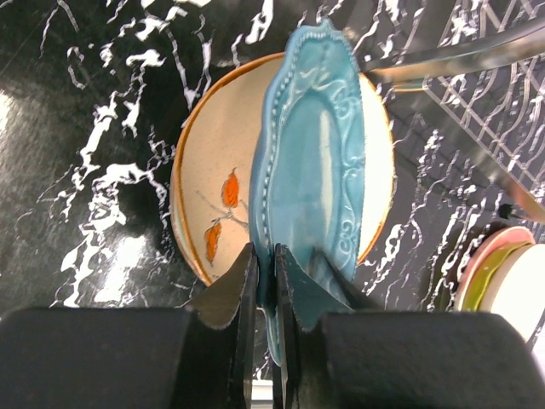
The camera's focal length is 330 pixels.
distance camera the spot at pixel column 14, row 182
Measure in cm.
19.6 cm
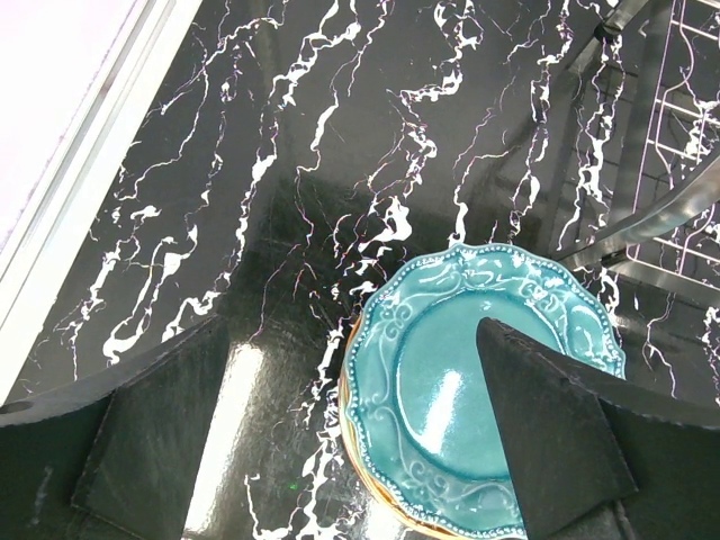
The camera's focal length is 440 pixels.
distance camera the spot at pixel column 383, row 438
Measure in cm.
30.0 cm
